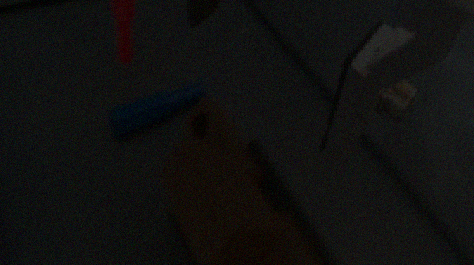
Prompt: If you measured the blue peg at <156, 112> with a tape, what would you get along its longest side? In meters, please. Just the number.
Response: 0.100

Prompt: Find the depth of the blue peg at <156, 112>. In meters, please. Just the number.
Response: 0.326

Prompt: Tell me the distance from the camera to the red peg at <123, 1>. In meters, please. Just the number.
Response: 0.330

